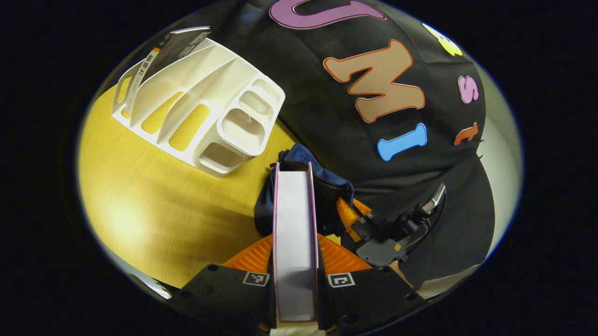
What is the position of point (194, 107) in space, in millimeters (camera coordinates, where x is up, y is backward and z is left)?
(181, -278, 267)

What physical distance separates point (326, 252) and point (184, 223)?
9.42 inches

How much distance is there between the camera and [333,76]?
0.367 meters

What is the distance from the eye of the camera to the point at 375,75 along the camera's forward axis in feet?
1.069

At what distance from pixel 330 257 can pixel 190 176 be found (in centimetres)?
27.8

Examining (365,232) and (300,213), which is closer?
(300,213)

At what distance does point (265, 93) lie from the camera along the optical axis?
300 millimetres

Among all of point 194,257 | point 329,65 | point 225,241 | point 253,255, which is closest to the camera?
point 253,255

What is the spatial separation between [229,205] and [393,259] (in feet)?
1.130

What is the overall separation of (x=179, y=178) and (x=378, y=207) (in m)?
0.853

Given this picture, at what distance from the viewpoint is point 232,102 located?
0.212 meters

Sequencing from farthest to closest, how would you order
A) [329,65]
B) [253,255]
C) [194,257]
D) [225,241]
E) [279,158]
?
1. [279,158]
2. [329,65]
3. [225,241]
4. [194,257]
5. [253,255]

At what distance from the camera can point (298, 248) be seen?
0.330 feet

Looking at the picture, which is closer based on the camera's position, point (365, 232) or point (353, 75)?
point (365, 232)

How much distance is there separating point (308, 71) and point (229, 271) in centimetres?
51.7

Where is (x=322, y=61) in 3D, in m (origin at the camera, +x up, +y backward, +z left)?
(0.360, -0.323, -0.067)

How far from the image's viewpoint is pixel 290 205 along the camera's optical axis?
0.414 ft

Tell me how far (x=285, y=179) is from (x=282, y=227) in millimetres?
51

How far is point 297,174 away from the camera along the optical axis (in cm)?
14.7

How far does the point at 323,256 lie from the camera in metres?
0.091

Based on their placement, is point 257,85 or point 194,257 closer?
point 194,257

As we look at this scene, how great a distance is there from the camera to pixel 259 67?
1.236 feet

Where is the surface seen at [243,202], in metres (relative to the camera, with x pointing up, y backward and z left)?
(-0.085, -0.320, 0.129)
